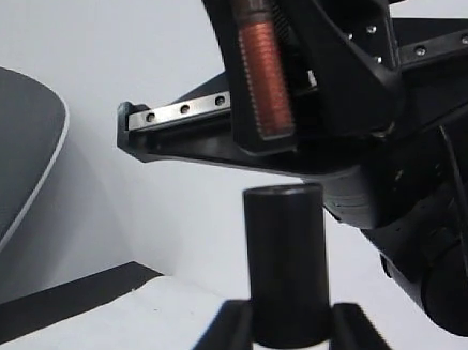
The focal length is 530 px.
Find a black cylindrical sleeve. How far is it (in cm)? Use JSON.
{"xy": [285, 264], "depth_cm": 11.0}
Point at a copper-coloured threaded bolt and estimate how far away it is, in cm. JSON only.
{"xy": [262, 73], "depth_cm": 13.9}
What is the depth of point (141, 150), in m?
0.21
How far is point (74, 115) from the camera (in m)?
0.83
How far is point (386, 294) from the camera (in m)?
0.72
